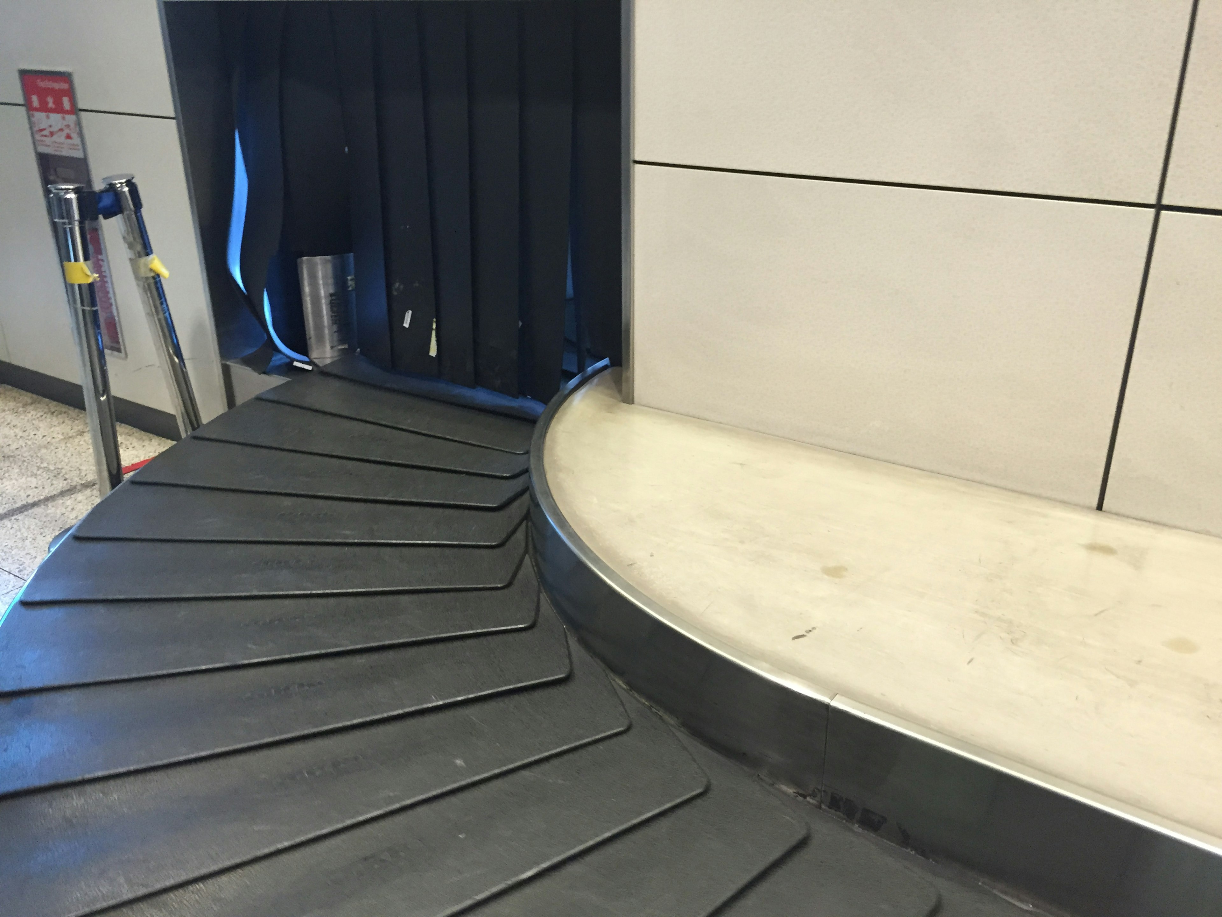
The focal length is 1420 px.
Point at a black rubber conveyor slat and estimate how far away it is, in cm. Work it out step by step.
Location: (260, 569)
Edge pixels: (33, 576), (517, 565)
Apparent size = √((517 - 33)² + (576 - 565)²) = 484 px
True size ≈ 85.0 cm
Depth = focal length × true size / apparent size = 1420 × 85.0 / 484 = 249.4 cm
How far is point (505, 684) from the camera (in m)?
2.175
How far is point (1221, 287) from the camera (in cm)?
213.1
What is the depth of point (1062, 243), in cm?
222.6
